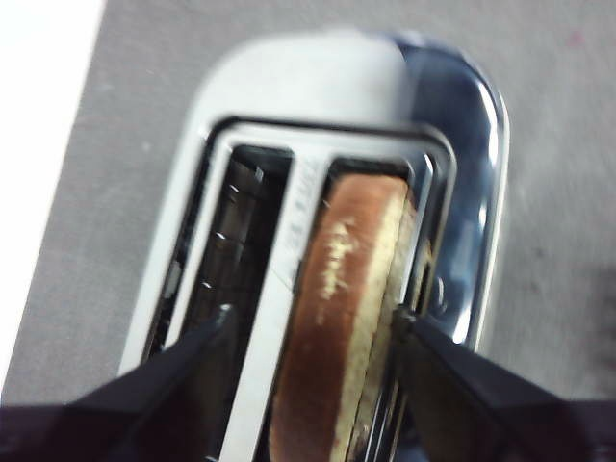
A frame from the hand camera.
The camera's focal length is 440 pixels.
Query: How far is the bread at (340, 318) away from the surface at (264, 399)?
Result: 8.4 cm
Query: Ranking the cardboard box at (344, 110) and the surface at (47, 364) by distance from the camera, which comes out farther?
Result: I can't tell, because I don't see any cardboard box.
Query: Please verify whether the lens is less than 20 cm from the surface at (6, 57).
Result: no
